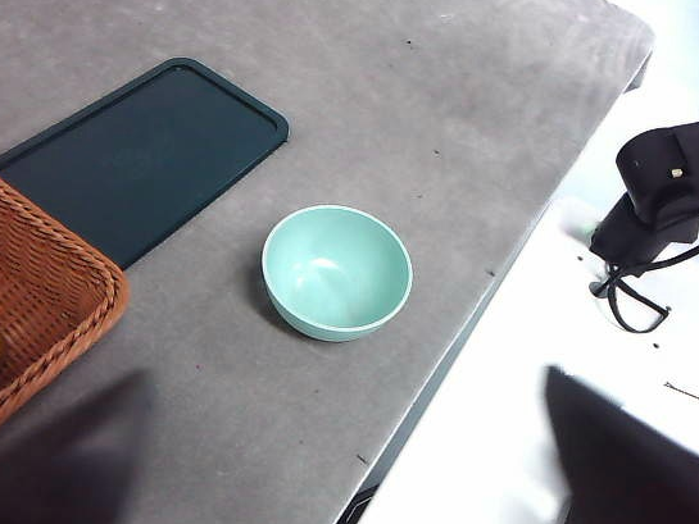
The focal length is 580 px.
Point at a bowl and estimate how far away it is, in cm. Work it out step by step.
Position in the image: (336, 269)
Edge pixels: (285, 319), (382, 223)
Apparent size = √((382 - 285)² + (319 - 223)²) = 136 px
True size ≈ 11.6 cm
Depth = focal length × true size / apparent size = 580 × 11.6 / 136 = 49.5 cm
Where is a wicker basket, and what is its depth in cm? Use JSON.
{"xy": [51, 295], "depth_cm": 44.1}
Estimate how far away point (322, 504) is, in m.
0.404
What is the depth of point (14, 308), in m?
0.439
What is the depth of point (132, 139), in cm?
57.0
